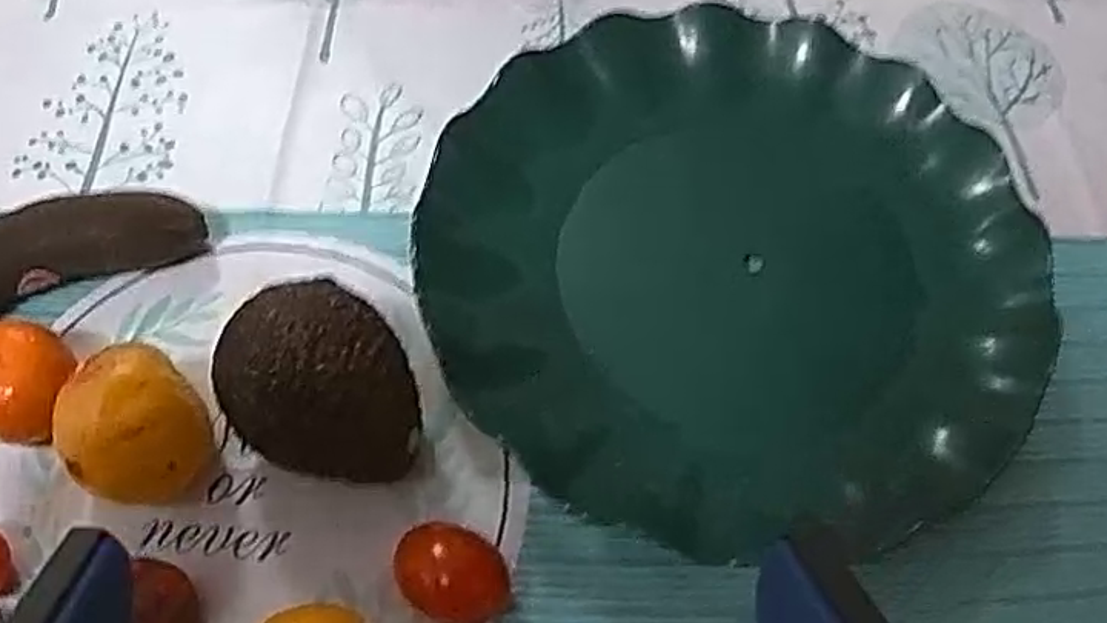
| the green plate seen at (735, 285) observed depth (meters) | 0.329 |
| estimated width of the avocado seen at (308, 368) (meters) | 0.063 |
| the avocado seen at (308, 368) → the green plate seen at (735, 285) length (meters) | 0.157 |
| the avocado seen at (308, 368) distance from viewpoint (meters) | 0.277 |
